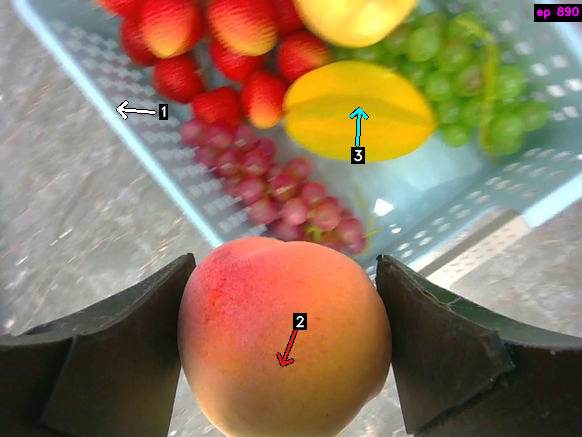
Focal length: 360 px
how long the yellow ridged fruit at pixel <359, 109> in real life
9.4 cm
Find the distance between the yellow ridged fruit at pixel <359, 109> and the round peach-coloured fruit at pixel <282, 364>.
16.9 cm
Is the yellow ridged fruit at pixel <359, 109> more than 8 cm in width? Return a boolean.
false
